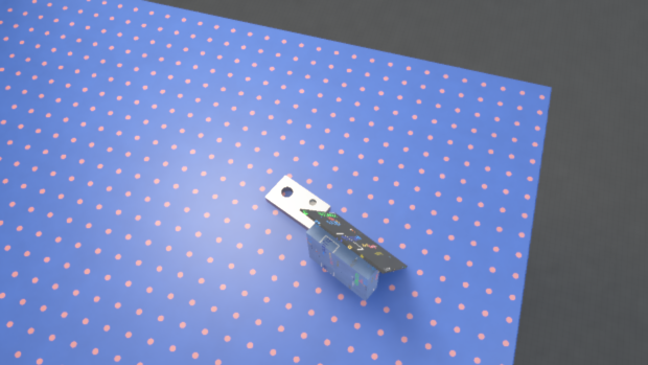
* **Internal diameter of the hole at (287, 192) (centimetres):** 2.3
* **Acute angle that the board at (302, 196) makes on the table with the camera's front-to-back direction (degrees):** 49
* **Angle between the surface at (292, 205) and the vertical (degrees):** 90
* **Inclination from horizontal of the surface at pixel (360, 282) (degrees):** 90
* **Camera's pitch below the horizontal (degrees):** 61
